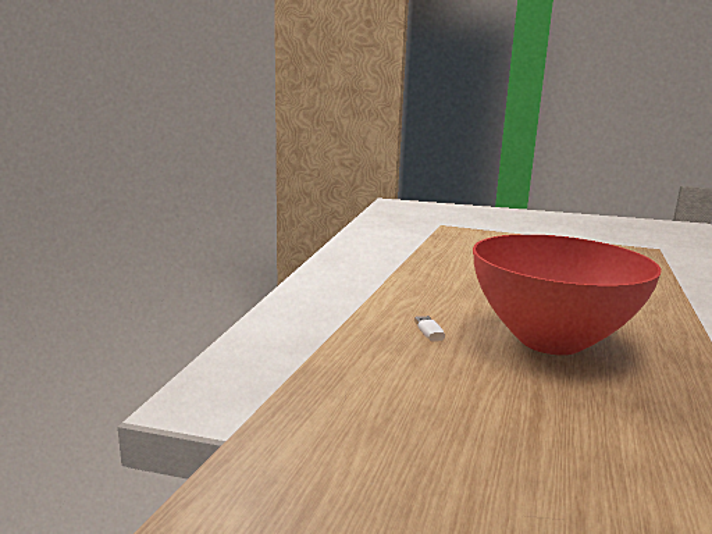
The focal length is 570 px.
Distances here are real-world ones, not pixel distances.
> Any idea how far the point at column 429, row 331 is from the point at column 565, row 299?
About 10.6 centimeters
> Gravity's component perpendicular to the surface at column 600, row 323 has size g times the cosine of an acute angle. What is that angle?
About 61°
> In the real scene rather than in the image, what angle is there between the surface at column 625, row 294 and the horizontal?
About 81°
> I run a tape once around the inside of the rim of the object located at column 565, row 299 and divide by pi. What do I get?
About 12.4 centimeters
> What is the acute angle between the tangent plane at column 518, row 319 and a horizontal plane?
About 56°
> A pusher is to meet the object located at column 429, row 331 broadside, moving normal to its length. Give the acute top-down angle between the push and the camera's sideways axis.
About 14°
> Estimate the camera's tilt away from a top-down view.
About 72°
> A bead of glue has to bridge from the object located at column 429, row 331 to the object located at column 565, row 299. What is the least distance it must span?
About 4.0 centimeters
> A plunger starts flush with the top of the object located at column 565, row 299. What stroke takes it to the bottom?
About 6.3 centimeters
